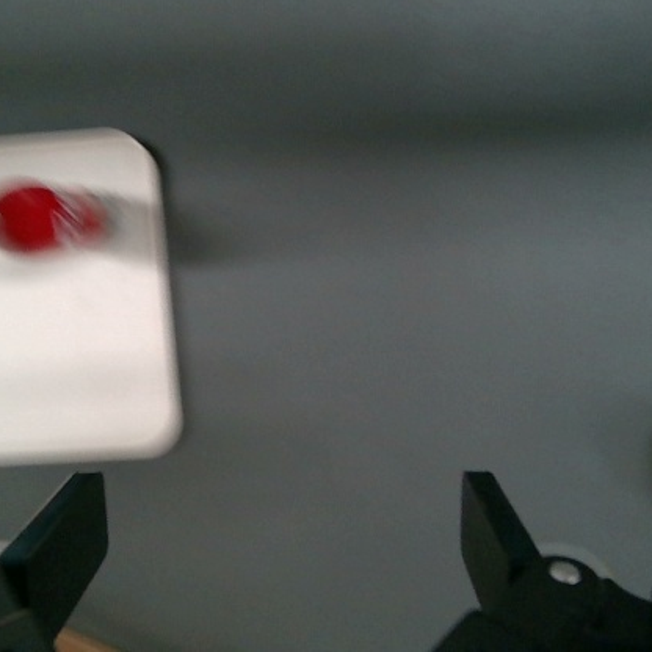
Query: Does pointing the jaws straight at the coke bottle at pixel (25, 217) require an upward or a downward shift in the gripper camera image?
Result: up
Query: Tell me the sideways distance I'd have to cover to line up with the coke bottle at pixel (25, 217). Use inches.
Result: 6.0 inches left
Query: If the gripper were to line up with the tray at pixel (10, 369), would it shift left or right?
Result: left
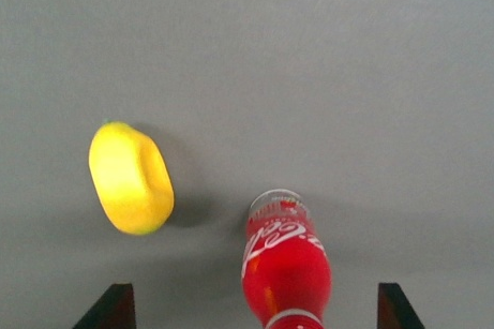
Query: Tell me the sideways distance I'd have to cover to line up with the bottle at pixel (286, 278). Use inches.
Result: 0.6 inches right
